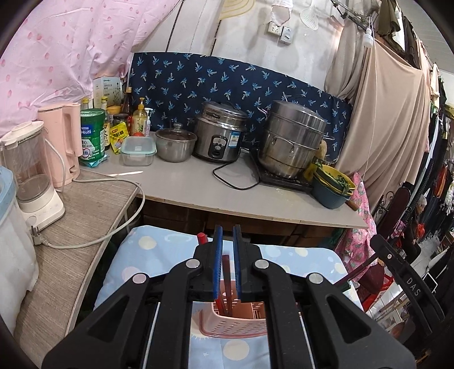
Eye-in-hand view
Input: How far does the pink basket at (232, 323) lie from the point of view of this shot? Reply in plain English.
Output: Relative to the camera, the pink basket at (232, 323) sits at a depth of 18.4 centimetres.
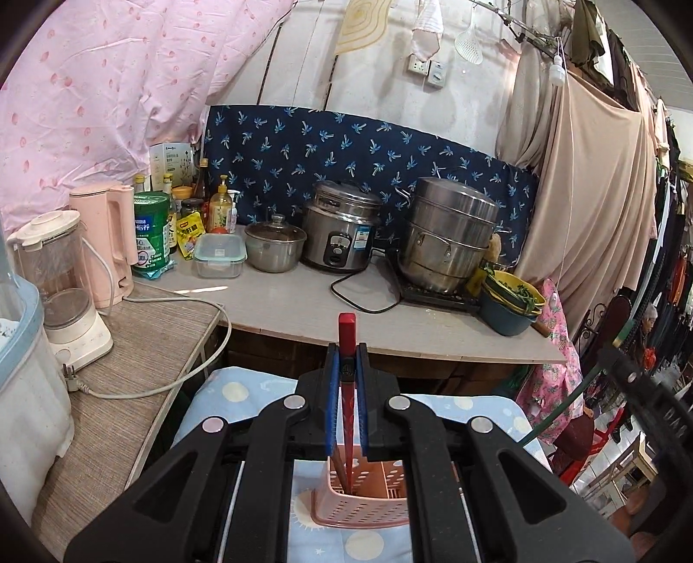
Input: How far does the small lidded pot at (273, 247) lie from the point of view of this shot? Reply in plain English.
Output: Relative to the camera, the small lidded pot at (273, 247) sits at a depth of 71.5 centimetres.
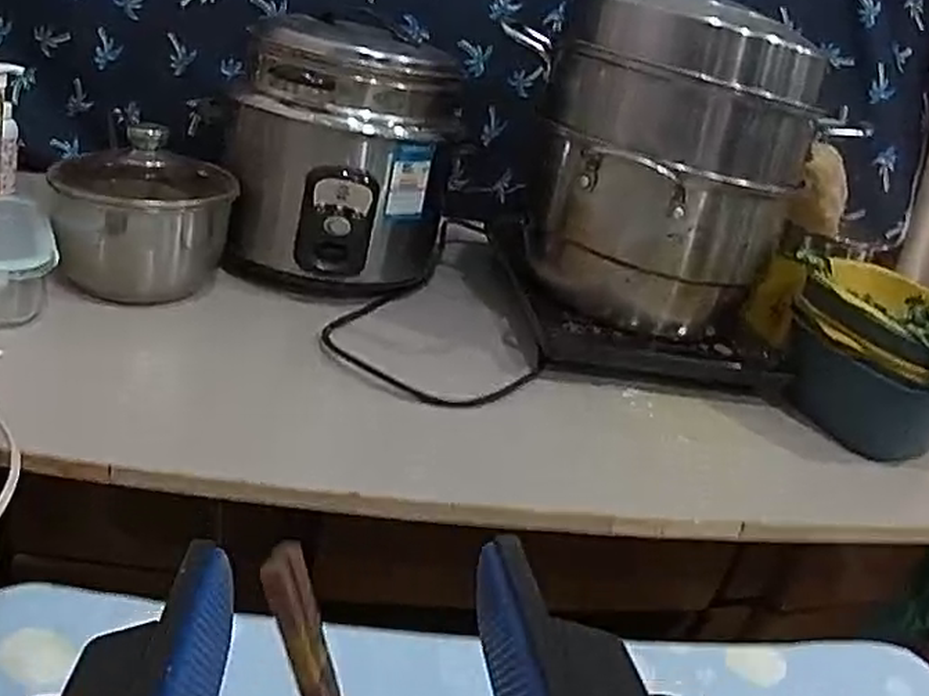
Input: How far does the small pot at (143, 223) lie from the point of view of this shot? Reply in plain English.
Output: Relative to the camera, the small pot at (143, 223) sits at a depth of 74.9 centimetres.
